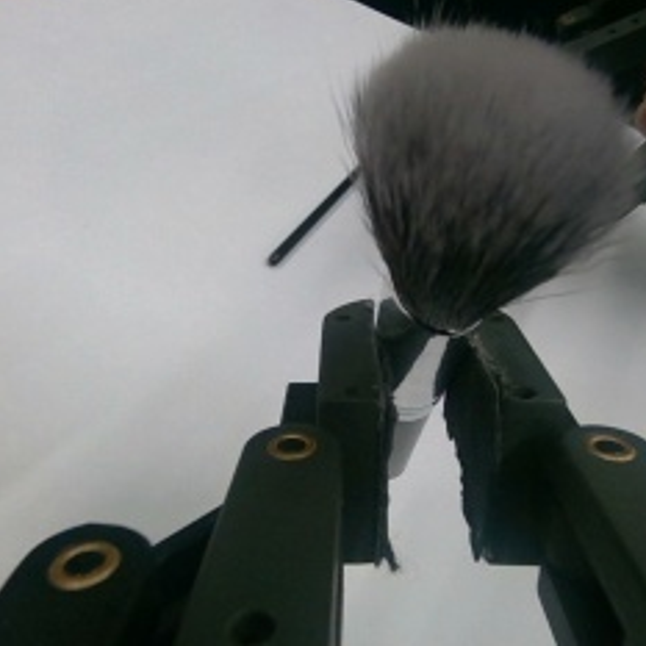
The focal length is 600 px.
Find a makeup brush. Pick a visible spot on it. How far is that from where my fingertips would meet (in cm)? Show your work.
Where the fingertips would meet: at (411, 353), depth ≈ 11.4 cm
Makeup brush: at (486, 176), depth ≈ 6.5 cm
Forward = object depth - fingertip depth = 6.5 - 11.4 = -4.9 cm
Right of the fingertips ≈ 0.4 cm
Down from the fingertips ≈ -2.2 cm
Distance = sqrt(forward^2 + right^2 + down^2) = sqrt((-4.9)^2 + 0.4^2 + (-2.2)^2) = 5.4 cm
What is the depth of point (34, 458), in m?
0.198
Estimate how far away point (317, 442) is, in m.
0.073
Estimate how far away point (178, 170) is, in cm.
32.1
